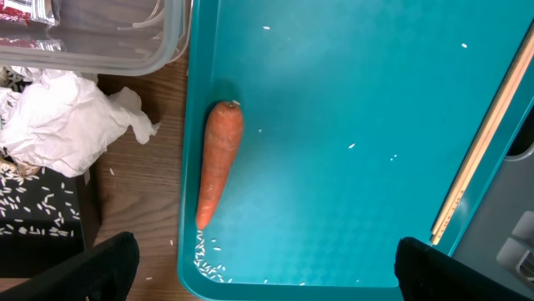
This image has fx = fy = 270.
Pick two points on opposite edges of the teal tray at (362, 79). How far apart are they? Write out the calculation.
Real size: about 27.4 cm
Opposite edges: (183, 149), (467, 150)
Size in the image = sqrt((467 - 183)^2 + (150 - 149)^2) = 284 px
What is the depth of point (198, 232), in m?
0.276
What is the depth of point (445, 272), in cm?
7.0
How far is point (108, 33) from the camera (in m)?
0.198
